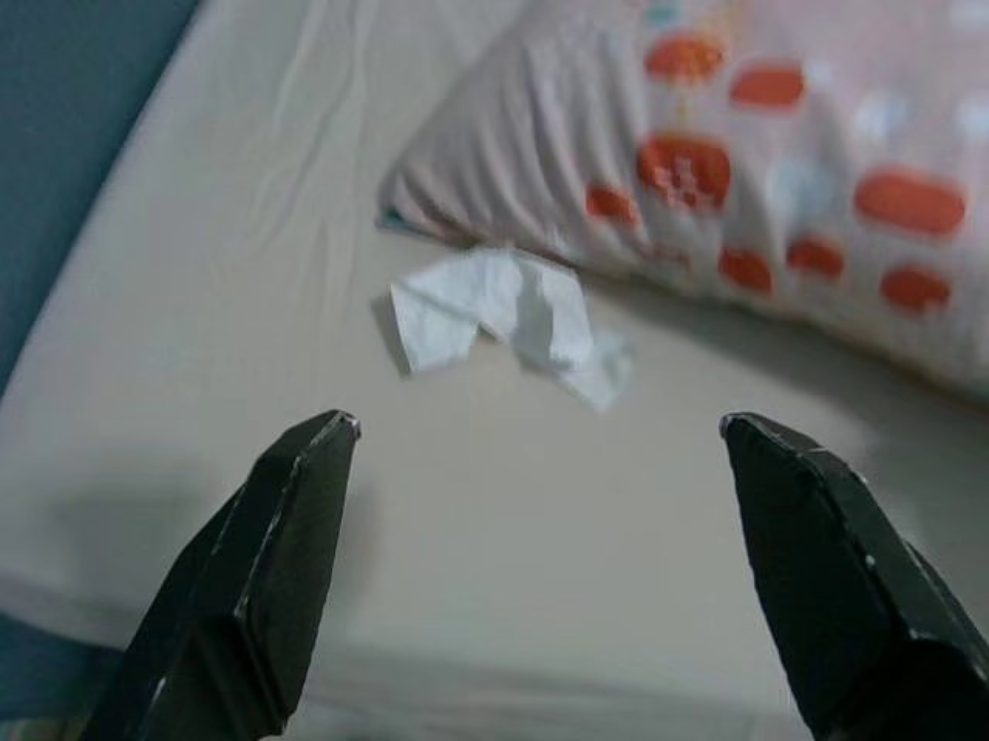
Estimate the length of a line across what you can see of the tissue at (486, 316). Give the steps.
Real span ≈ 13.2 cm
Edges: (389, 297), (623, 343)
Span in pixels = √((623 − 389)² + (343 − 297)²) = 238 px
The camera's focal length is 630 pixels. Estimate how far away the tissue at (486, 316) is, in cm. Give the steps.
Distance = focal length × real span ÷ span in pixels = 630 × 13.2 ÷ 238 = 34.9 cm
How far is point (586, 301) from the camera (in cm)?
36.0
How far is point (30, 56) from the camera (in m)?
0.363
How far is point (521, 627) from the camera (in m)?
0.291
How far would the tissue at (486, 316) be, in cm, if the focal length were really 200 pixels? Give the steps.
Distance = focal length × real span ÷ span in pixels = 200 × 13.2 ÷ 238 = 11.1 cm
